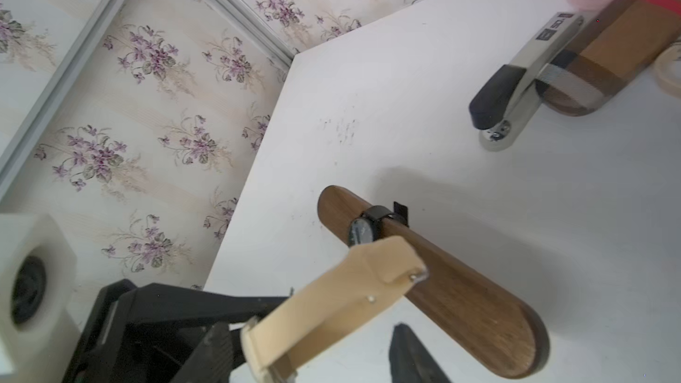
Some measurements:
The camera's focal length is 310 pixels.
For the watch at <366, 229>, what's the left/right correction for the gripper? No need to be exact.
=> Right by 6 cm
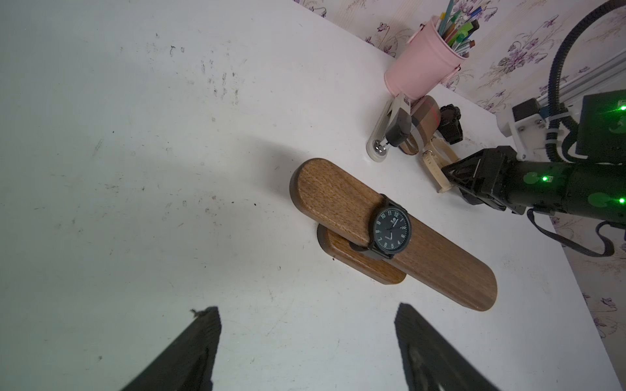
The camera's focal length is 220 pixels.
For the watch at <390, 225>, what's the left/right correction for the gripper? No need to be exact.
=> Right by 7 cm
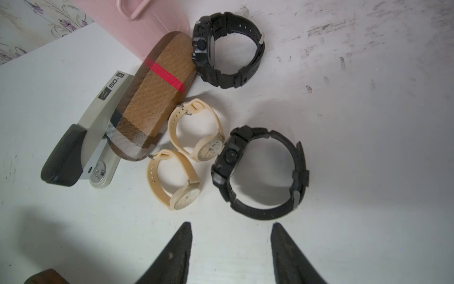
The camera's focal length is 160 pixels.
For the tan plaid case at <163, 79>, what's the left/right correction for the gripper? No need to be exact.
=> Left by 8 cm
